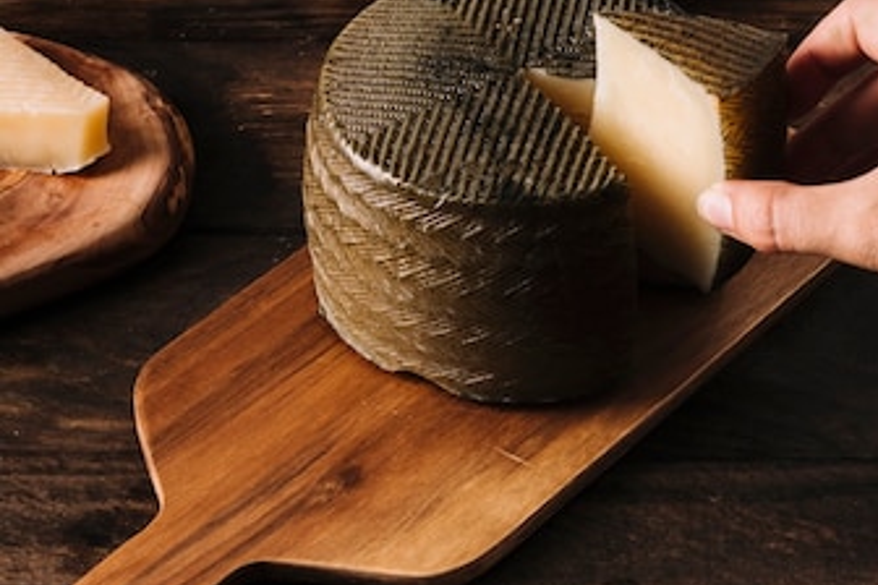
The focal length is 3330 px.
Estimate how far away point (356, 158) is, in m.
1.206
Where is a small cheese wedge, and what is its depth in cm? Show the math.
Position in the image: (685, 126)
Endpoints: (683, 16), (688, 283)
Size in the image = √((688 - 683)² + (283 - 16)²) = 267 px
Physical size ≈ 9.9 cm
Depth = focal length · physical size / size in the image = 3330 · 9.9 / 267 = 123.5 cm
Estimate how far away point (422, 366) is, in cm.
122.9
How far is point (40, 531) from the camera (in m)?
1.196
